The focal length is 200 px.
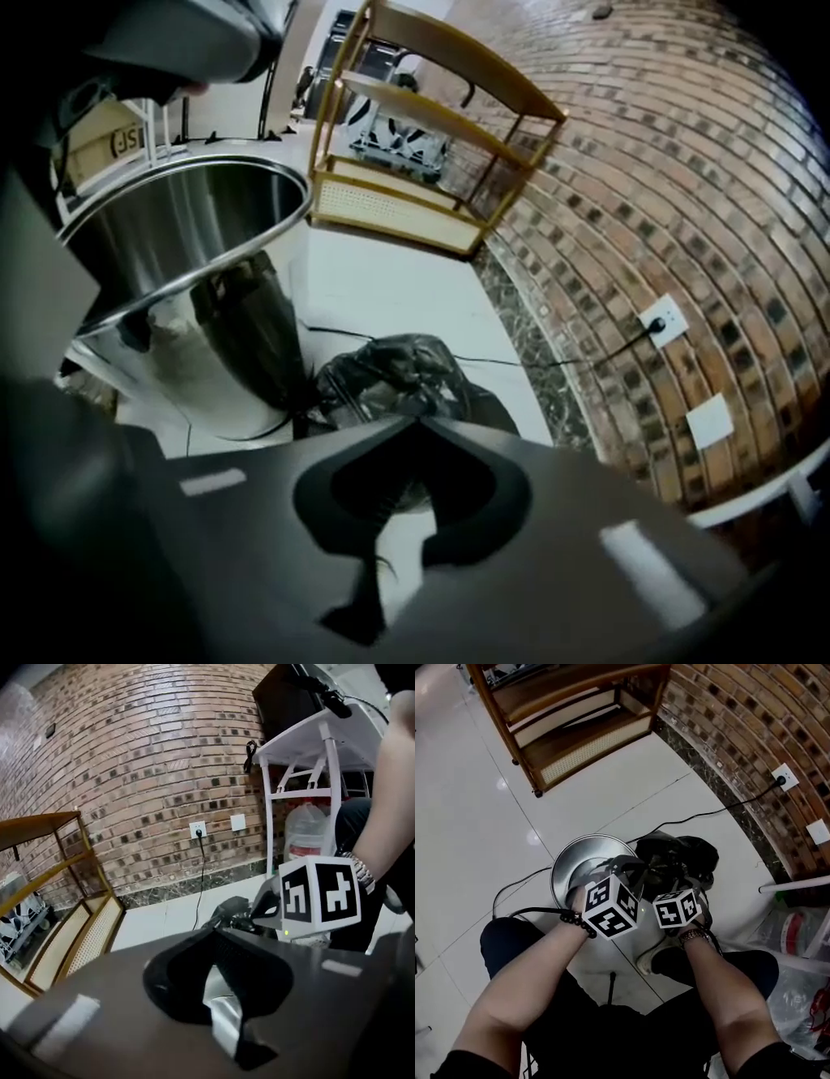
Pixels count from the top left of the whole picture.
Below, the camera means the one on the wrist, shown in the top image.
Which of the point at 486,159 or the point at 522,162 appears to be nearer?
the point at 522,162

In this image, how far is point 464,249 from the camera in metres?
0.77

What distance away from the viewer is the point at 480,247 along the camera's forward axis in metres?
0.81

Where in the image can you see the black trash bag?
(390, 370)

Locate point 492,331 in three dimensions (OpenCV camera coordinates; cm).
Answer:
(24.4, 2.7, 62.0)

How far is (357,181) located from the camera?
48.2 cm

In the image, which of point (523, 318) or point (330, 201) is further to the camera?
point (523, 318)

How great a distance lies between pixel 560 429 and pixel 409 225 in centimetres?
79.1

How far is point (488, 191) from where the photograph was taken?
0.78 m

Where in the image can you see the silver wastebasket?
[182, 234]

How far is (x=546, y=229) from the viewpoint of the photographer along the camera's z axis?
0.54 metres

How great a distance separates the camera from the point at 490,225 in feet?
2.33

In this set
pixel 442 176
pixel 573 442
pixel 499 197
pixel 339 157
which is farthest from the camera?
pixel 442 176

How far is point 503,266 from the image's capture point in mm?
689

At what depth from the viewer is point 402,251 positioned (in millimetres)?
691

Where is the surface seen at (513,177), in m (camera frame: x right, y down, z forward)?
(0.395, -0.599, 0.646)

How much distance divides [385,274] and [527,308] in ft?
1.53

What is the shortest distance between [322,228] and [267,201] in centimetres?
48.7

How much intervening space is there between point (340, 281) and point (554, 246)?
64.1cm
